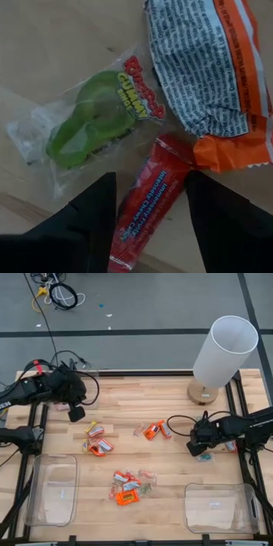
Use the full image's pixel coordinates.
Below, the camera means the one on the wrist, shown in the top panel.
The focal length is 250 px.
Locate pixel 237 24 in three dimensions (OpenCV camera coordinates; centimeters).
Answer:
(3.4, -3.8, 8.5)

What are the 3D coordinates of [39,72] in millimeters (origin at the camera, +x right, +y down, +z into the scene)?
(-42, -28, 104)

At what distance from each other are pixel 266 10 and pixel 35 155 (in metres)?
0.113

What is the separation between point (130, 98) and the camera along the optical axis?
10.1 centimetres

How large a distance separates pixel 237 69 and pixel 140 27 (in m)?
0.042

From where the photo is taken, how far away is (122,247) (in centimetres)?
10.5

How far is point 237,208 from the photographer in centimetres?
7.0

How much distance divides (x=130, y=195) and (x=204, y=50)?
0.211ft

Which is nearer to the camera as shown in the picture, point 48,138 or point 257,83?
point 257,83

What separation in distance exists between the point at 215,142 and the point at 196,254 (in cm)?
5.7

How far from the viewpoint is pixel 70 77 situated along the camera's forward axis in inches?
4.10

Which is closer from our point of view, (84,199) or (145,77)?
(84,199)

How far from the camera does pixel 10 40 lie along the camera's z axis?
0.102 m

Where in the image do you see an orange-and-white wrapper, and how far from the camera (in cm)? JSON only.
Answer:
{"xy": [213, 83], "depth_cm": 9.2}

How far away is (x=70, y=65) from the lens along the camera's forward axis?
4.07 inches

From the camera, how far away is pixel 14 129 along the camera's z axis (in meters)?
0.108

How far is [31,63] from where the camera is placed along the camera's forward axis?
103mm

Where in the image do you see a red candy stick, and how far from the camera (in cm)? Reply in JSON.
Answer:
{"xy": [147, 199], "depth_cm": 10.4}

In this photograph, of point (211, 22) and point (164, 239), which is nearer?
point (211, 22)
